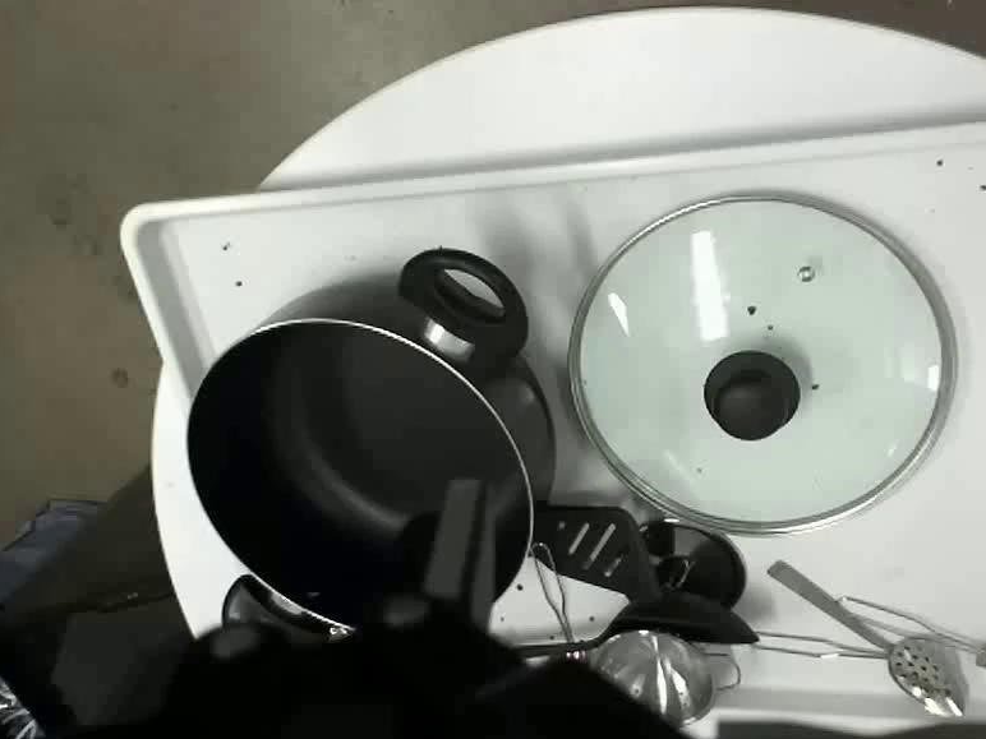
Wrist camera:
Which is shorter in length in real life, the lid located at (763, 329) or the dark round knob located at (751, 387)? The dark round knob
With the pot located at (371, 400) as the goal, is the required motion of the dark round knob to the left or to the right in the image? Left
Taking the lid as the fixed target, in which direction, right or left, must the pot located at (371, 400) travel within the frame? Right
